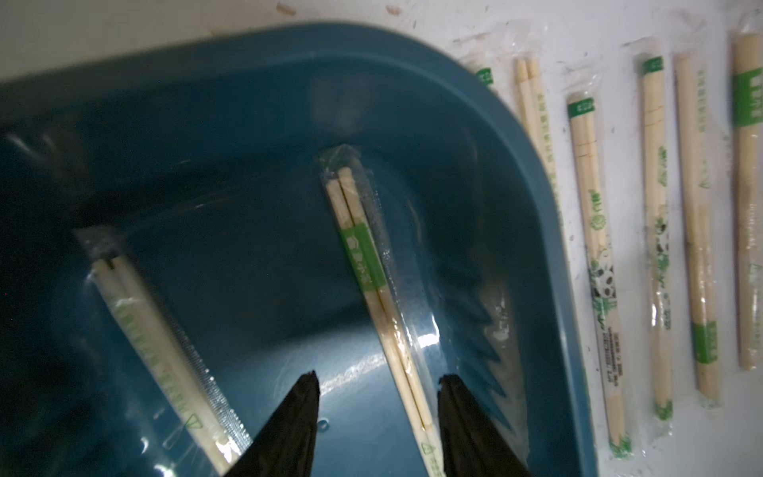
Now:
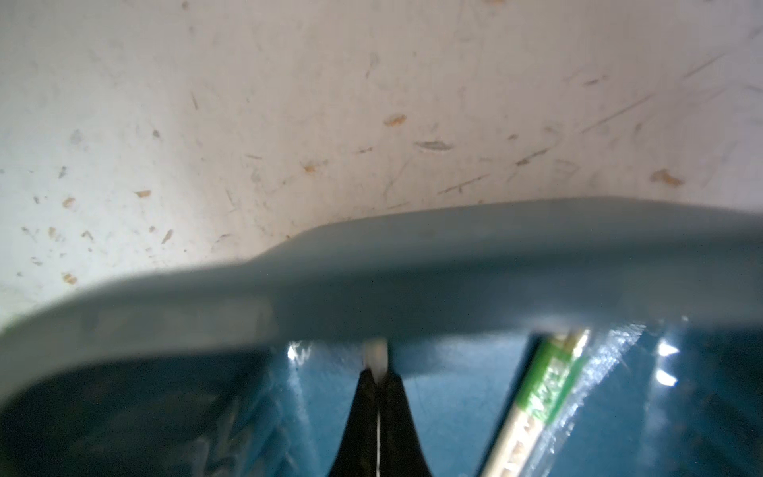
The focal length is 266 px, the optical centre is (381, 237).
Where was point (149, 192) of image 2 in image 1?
out of view
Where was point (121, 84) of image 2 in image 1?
out of view
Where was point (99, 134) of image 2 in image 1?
out of view
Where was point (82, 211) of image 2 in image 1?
out of view
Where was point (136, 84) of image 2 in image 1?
out of view
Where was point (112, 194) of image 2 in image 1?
out of view
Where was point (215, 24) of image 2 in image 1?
out of view
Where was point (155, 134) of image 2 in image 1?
out of view
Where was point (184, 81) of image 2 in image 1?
out of view
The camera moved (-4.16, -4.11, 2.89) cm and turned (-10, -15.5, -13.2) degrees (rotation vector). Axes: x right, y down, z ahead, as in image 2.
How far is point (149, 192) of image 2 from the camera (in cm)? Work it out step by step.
Same point in image 1: out of view, so can't triangulate
Depth by eye: about 9.2 cm
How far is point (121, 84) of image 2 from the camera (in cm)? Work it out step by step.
Same point in image 1: out of view, so can't triangulate
Depth by eye: about 8.2 cm
